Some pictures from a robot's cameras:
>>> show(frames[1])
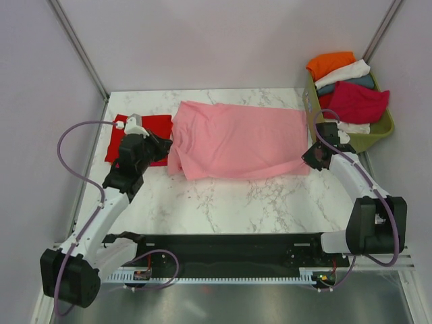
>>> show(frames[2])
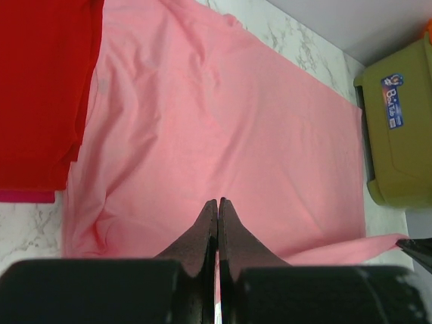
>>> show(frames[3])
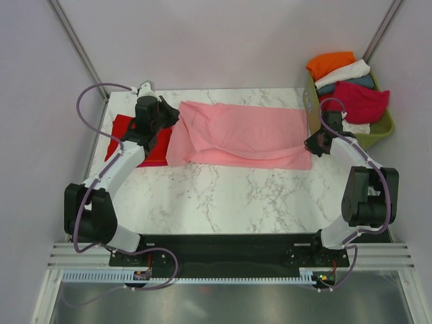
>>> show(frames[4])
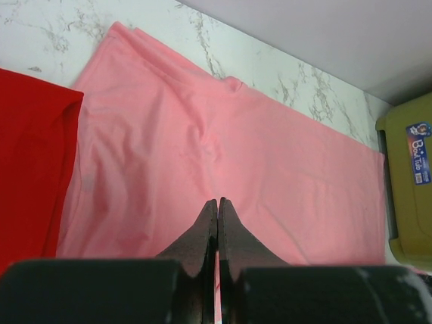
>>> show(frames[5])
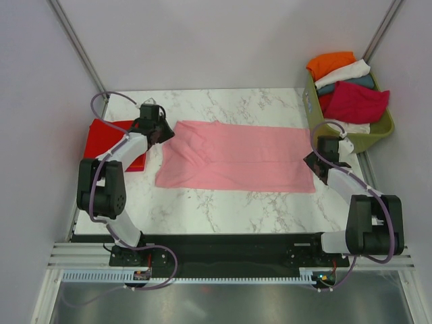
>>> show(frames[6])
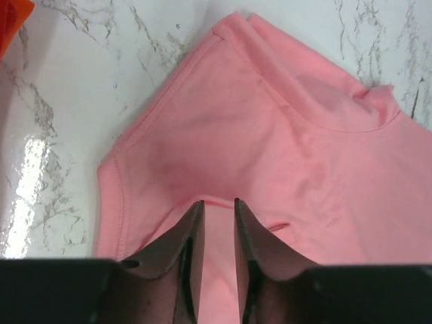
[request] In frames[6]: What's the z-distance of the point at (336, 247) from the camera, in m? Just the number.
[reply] 0.296
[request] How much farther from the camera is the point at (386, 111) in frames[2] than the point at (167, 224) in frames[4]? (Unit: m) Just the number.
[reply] 0.276
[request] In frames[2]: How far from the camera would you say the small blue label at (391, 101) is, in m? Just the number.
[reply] 0.623
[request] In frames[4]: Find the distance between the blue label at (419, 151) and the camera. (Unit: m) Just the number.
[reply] 0.553
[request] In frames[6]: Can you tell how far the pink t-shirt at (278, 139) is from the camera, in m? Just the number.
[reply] 0.255
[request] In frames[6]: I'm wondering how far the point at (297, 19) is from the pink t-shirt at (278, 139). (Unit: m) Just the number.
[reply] 0.101
